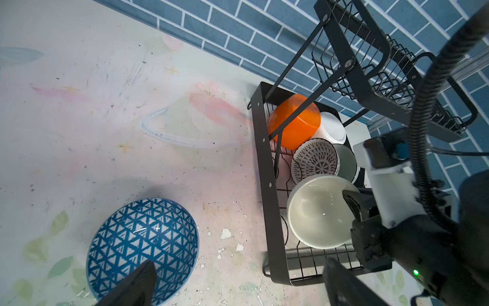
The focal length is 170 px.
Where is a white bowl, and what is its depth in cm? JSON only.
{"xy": [320, 215], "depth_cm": 26.6}
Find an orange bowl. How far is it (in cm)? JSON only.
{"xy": [301, 129], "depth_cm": 38.3}
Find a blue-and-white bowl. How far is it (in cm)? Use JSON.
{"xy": [150, 230], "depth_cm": 25.0}
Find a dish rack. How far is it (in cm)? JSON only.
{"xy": [359, 70], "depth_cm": 19.8}
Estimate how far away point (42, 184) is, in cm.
24.0
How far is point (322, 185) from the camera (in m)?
0.25
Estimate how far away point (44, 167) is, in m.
0.25
